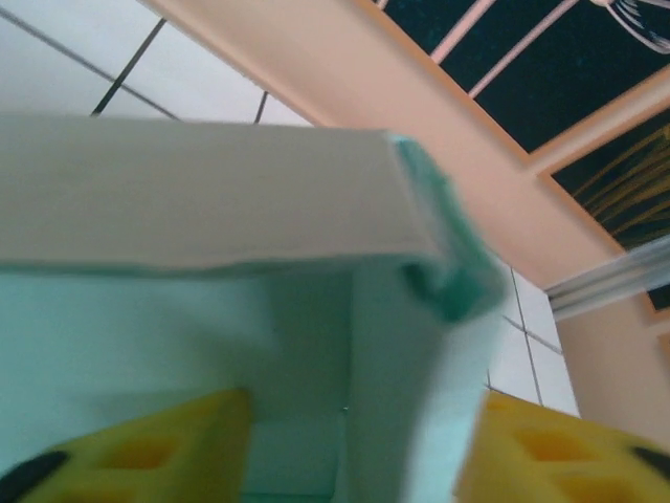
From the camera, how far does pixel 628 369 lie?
0.55m

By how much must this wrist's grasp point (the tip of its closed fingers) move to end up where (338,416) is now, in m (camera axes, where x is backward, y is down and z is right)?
(-0.023, 0.011, -0.001)

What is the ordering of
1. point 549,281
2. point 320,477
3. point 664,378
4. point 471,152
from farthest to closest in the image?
1. point 549,281
2. point 664,378
3. point 471,152
4. point 320,477

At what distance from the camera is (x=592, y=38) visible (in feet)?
1.19

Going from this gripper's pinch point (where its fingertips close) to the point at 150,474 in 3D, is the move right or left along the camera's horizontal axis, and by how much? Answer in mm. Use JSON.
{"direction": "left", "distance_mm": 29}

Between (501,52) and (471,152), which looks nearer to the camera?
(501,52)

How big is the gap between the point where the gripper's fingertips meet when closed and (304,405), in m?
0.02

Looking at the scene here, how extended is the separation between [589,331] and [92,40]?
687 mm

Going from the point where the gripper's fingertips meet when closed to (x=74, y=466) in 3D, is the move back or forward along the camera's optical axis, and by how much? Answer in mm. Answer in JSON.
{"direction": "back", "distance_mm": 32}

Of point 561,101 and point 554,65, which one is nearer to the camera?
point 554,65

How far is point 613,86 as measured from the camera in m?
0.40

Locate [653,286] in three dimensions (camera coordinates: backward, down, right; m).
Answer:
(-0.569, 0.043, 0.443)

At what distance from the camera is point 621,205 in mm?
514

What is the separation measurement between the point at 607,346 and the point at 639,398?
0.08 m

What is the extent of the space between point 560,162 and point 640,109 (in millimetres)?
86

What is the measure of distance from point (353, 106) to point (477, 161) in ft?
0.53

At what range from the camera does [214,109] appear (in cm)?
33.1

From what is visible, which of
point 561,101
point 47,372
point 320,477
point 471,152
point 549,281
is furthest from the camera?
point 549,281

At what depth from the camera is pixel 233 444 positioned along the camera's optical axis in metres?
0.08

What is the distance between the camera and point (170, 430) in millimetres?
72

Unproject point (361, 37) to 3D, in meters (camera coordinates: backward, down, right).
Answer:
(-0.376, -0.200, 0.025)

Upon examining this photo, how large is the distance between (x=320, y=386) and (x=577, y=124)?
1.466 feet

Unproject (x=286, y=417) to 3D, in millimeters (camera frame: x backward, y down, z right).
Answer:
(-115, 45, -14)

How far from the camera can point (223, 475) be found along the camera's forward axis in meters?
0.08

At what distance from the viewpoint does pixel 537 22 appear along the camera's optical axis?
35.7 centimetres

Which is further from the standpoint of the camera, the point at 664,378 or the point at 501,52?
the point at 664,378

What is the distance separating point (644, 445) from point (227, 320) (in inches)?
3.25
